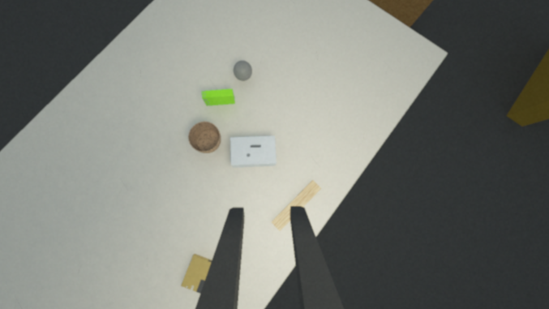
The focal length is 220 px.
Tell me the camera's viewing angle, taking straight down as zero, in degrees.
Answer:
12
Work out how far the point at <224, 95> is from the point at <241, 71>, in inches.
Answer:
3
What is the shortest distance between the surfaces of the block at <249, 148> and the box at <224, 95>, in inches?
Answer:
3
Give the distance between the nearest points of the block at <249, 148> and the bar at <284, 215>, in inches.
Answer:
3
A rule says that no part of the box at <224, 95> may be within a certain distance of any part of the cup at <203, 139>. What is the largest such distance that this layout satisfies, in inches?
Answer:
2
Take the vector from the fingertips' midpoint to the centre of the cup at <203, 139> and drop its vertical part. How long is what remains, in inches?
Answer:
7
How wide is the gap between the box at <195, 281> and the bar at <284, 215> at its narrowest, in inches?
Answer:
5
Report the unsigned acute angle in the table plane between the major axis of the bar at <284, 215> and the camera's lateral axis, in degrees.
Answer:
45
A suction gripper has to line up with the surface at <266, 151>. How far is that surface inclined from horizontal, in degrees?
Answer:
0
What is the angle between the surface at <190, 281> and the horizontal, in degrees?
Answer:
0
